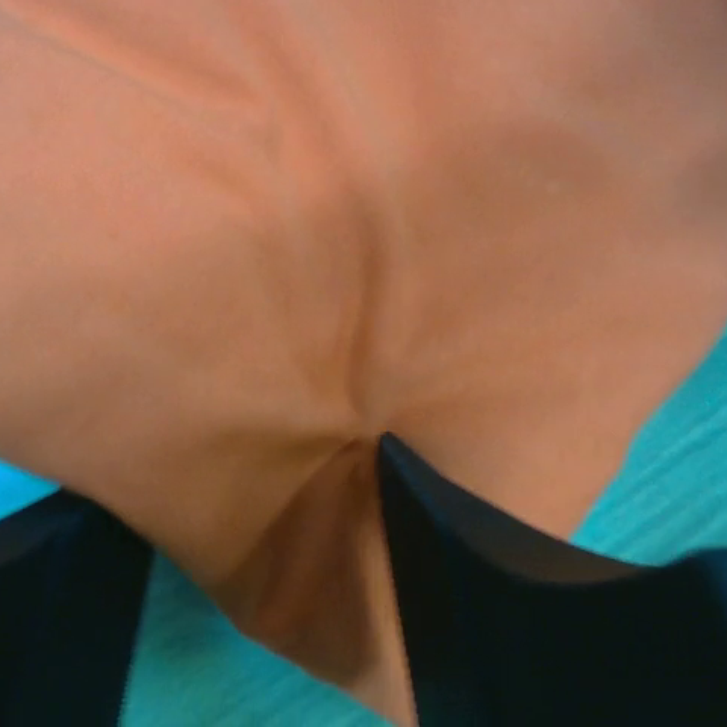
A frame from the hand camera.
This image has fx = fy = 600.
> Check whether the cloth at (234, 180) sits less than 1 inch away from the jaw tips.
No
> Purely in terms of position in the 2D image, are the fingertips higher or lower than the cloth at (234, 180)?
Lower
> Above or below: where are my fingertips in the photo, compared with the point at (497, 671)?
Above
